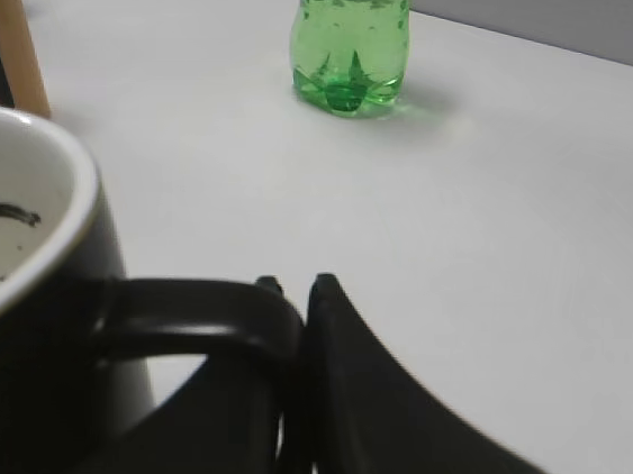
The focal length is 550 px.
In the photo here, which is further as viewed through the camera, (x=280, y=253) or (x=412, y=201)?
(x=412, y=201)

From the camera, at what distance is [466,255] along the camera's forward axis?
0.691 feet

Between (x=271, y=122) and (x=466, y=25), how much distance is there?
18.0 centimetres

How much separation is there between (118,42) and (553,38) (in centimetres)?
26.9

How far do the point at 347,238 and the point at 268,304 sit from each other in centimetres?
13.0

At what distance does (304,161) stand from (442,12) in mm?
195

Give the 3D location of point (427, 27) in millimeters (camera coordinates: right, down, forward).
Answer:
(74, -139, 362)

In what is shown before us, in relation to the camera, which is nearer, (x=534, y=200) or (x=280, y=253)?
(x=280, y=253)

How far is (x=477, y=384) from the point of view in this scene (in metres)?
0.171

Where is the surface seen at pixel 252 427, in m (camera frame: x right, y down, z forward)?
(-0.008, 0.023, 0.069)

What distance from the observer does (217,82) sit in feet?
0.957

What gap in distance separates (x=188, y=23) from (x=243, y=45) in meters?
0.046

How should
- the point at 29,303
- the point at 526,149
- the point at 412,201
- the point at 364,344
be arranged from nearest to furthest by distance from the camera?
1. the point at 29,303
2. the point at 364,344
3. the point at 412,201
4. the point at 526,149

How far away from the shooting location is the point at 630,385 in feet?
0.573

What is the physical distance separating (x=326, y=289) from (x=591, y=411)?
0.104 metres

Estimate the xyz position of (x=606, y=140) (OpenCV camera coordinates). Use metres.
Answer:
(0.143, -0.048, 0.277)

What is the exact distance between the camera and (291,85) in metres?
0.294

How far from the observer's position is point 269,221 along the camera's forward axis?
0.216 m

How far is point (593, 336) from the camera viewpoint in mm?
188

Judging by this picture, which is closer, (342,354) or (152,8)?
(342,354)

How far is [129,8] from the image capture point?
1.160 ft

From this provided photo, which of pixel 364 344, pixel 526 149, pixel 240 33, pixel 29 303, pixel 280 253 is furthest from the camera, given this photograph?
pixel 240 33

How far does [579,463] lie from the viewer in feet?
0.511
